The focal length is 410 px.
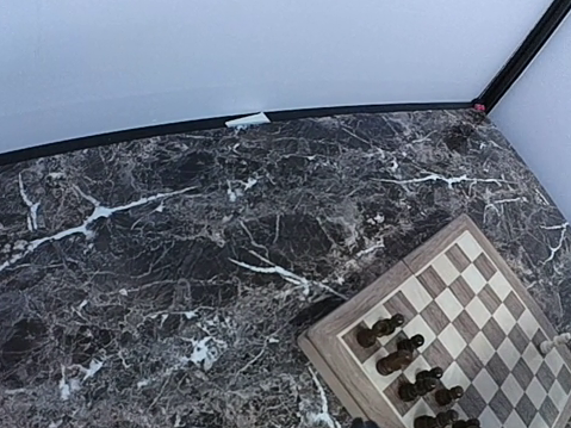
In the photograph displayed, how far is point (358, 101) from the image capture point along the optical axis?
0.629 metres

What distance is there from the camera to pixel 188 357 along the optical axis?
1.032 ft

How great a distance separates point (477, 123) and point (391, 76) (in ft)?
0.778

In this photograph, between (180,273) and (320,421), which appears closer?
(320,421)

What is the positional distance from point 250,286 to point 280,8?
0.974ft

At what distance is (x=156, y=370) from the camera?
29.9cm

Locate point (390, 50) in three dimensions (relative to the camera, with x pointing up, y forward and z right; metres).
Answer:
(0.240, 0.557, 0.155)

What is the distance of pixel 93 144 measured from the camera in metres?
0.403

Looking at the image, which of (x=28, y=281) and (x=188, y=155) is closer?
(x=28, y=281)

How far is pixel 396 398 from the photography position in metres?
0.325

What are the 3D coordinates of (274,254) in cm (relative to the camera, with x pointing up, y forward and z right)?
(-4.0, 40.1, -1.1)

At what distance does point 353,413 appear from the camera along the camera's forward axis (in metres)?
0.323

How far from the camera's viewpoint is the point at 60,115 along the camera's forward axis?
14.99 inches

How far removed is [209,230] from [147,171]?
0.094 meters

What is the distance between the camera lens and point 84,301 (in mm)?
309

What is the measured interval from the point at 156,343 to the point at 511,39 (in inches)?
31.59

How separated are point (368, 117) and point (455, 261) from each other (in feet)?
0.860

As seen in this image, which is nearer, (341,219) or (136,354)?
(136,354)

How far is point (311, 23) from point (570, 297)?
0.558 m

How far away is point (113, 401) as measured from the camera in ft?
0.894

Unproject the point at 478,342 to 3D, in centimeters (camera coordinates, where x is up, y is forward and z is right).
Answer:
(-13.5, 38.7, 20.6)

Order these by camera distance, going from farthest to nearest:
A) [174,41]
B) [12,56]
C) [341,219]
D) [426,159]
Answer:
1. [426,159]
2. [341,219]
3. [174,41]
4. [12,56]

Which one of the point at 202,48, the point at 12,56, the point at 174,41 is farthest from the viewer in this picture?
the point at 202,48
